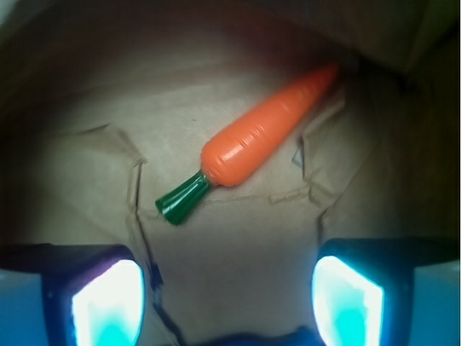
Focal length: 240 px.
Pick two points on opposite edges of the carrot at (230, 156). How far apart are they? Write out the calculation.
Actual span ≈ 13.5 cm
Opposite edges: (163, 213), (337, 67)
Span in pixels = √((337 − 163)² + (213 − 67)²) = 227 px
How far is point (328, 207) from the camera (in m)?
0.143
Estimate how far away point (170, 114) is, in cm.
13.7
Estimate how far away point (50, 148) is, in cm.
13.2
